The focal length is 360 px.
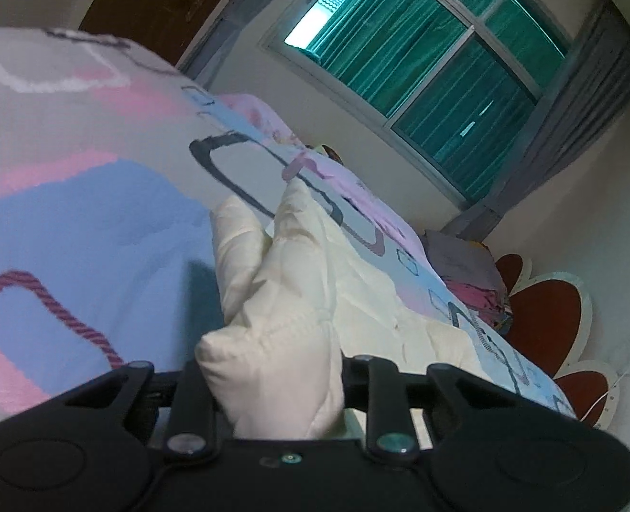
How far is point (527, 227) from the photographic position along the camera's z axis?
2005mm

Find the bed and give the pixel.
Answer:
(62, 148)

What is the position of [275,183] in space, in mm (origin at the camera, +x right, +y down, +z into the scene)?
(-61, -113, 545)

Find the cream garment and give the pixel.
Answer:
(301, 296)

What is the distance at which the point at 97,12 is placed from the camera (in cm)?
150.5

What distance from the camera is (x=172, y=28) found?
5.151 ft

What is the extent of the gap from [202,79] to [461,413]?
1944 millimetres

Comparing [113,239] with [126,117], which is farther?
[126,117]

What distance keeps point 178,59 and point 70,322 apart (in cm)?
195.6

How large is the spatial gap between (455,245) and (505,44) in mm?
1269

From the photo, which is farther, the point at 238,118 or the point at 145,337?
the point at 238,118

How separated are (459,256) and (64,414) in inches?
73.87

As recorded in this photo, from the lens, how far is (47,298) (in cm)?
16.1

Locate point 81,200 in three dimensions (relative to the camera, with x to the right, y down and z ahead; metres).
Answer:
(-0.178, -0.043, 0.230)

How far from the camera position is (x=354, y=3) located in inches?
63.29

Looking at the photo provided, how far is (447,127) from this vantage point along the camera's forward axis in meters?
1.884

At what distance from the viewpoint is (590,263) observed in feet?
4.866

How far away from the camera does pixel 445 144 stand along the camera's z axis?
1.928 meters

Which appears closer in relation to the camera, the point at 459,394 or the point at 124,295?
the point at 459,394
